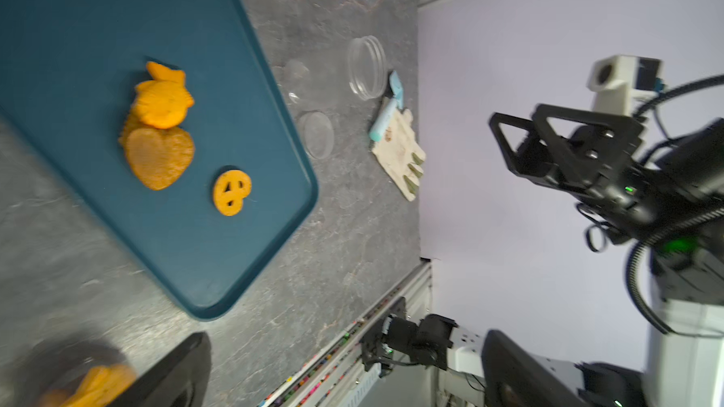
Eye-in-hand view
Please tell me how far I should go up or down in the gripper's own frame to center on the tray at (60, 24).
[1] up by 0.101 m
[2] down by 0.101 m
1

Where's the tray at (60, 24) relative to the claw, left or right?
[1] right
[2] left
2

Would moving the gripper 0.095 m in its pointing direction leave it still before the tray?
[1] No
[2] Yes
2

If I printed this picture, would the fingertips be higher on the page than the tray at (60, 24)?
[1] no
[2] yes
1

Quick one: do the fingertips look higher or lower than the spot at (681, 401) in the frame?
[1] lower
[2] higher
2

